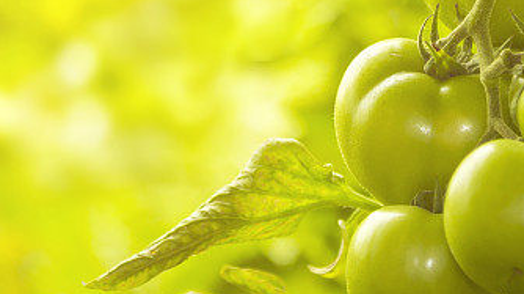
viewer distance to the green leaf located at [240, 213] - 69.9 centimetres.
